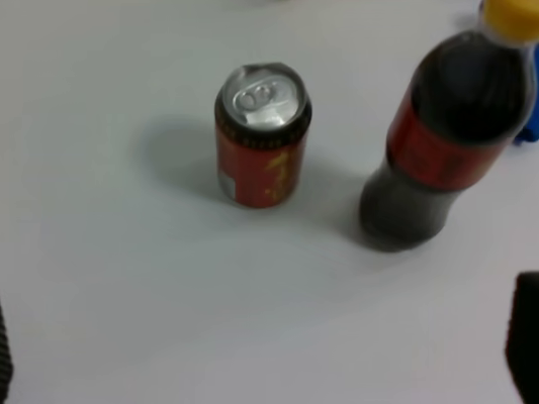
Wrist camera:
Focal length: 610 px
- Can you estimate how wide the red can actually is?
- Around 2.2 inches.
